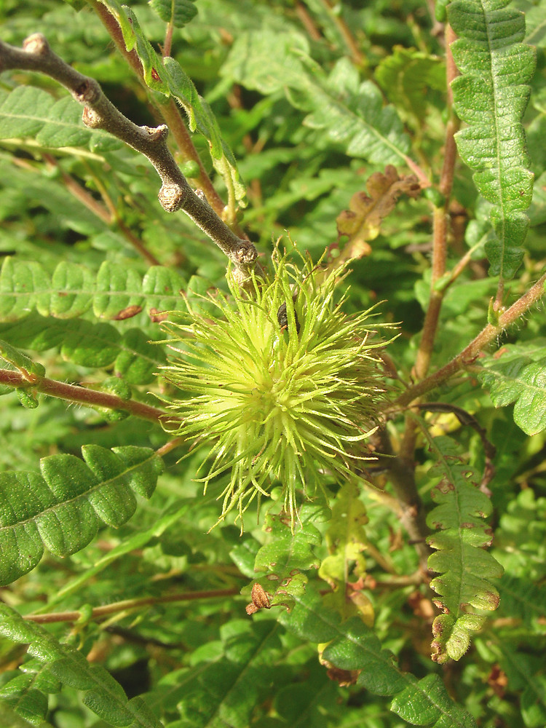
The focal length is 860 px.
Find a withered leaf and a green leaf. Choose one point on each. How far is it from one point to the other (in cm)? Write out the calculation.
Withered leaf: at (372, 210), depth ~ 12.0 cm
Green leaf: at (459, 552), depth ~ 9.7 cm
Difference in the image plane ~ 4.3 cm
Depth difference = 12.0 - 9.7 = 2.3 cm
Straight-line distance = sqrt(difference in the image plane**2 + depth difference**2) = sqrt(4.3**2 + 2.3**2) = 4.9 cm
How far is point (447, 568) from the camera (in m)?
0.095
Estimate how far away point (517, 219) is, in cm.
10.1
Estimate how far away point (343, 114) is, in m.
0.130
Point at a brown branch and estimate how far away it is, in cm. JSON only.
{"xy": [440, 226], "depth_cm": 11.8}
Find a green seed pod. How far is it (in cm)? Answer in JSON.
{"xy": [277, 384], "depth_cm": 10.1}
